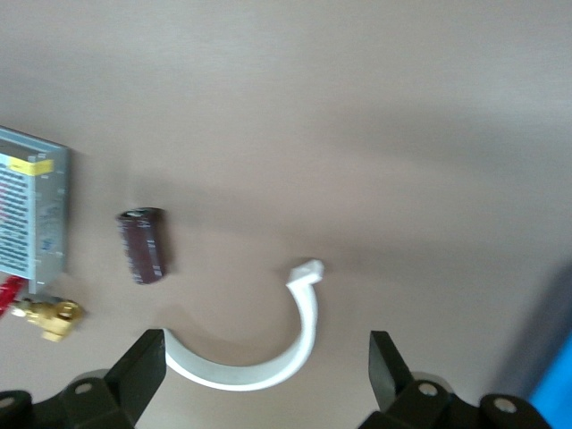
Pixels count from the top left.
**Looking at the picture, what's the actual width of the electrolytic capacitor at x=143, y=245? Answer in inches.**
1.4 in.

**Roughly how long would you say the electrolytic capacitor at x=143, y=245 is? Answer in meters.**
0.065 m.

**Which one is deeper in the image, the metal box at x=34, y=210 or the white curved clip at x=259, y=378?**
The white curved clip.

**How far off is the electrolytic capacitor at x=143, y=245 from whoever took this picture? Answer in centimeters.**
29.0 cm.

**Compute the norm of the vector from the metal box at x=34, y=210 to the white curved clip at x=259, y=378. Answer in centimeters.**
24.6 cm.

